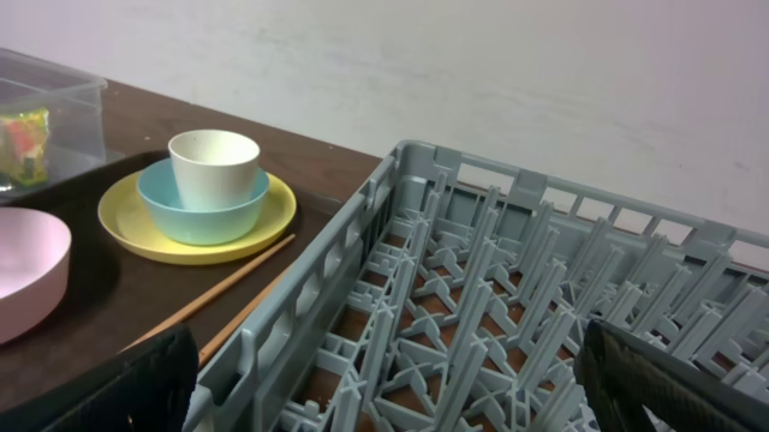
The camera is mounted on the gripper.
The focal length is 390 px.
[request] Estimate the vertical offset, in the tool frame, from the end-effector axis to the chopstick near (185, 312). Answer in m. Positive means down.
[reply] 0.119
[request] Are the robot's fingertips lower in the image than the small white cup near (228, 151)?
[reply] yes
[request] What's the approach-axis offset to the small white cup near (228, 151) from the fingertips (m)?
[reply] 0.292
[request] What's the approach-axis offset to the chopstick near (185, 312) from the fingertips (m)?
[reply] 0.164
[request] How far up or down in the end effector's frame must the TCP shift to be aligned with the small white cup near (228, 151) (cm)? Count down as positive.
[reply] 2.9
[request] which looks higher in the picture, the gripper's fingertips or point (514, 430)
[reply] the gripper's fingertips
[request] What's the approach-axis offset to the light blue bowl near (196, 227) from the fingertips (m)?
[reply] 0.236
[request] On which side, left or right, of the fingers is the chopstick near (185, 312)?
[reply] left
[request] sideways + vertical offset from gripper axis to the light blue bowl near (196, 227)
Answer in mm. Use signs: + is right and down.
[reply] (-165, 82)
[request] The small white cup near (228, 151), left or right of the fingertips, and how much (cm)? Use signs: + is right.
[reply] -14.8
